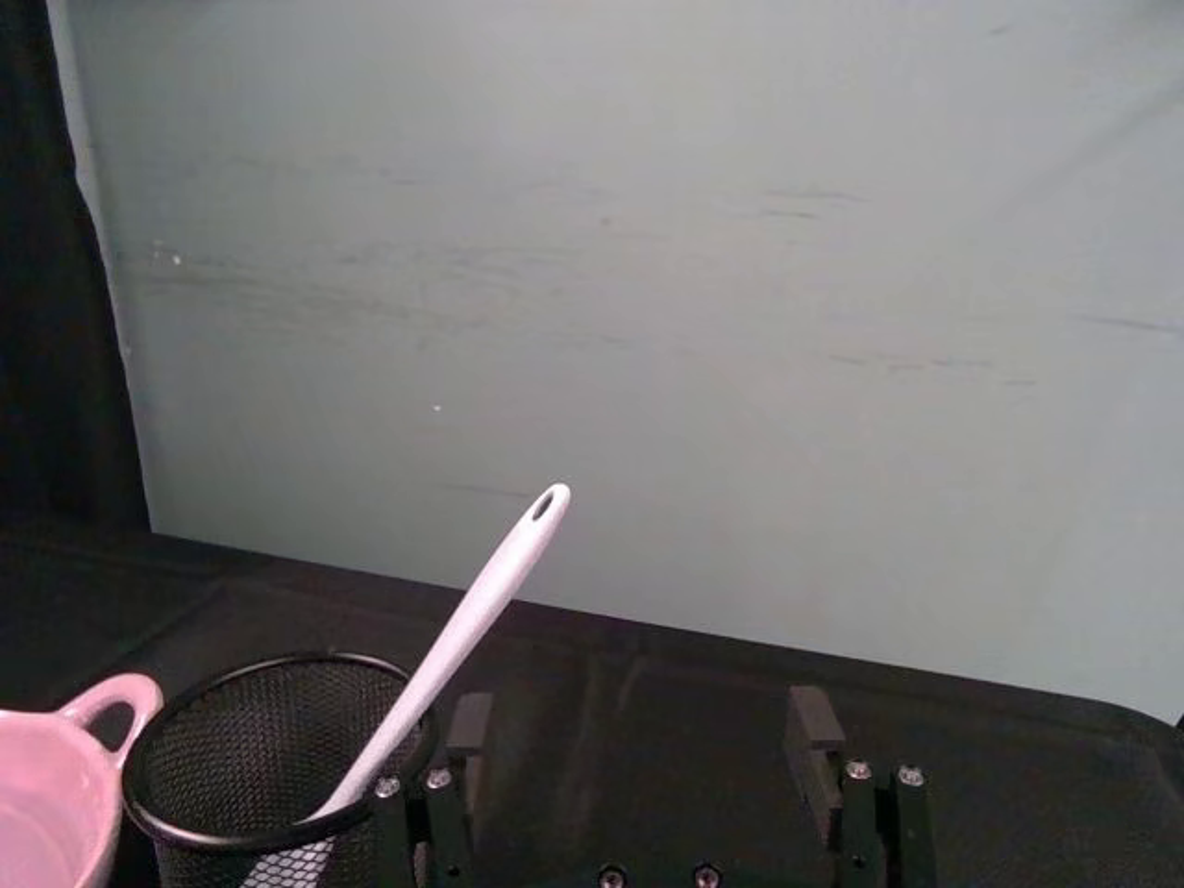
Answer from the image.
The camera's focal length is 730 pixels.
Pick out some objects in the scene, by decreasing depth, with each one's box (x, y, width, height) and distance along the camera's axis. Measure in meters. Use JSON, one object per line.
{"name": "pink bowl", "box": [0, 673, 163, 215], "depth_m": 0.266}
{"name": "black mesh cup", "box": [122, 653, 315, 235], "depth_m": 0.239}
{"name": "white utensil", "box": [242, 483, 330, 405], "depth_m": 0.230}

